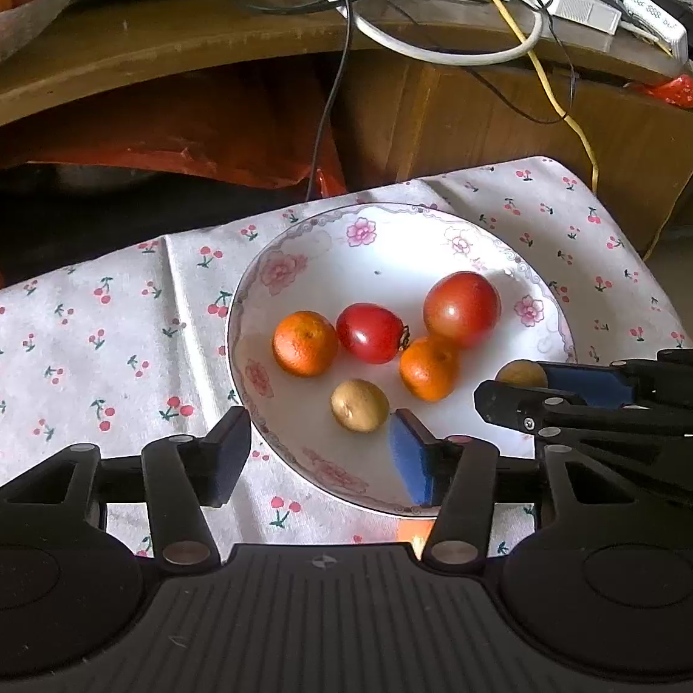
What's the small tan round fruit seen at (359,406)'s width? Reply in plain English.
Close to 2.7 centimeters.
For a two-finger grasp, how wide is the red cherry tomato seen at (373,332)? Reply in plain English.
I'd put it at 3.4 centimeters.
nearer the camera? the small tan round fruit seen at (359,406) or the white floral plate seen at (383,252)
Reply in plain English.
The small tan round fruit.
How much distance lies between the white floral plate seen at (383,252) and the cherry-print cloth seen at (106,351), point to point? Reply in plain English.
That's roughly 17.2 centimeters.
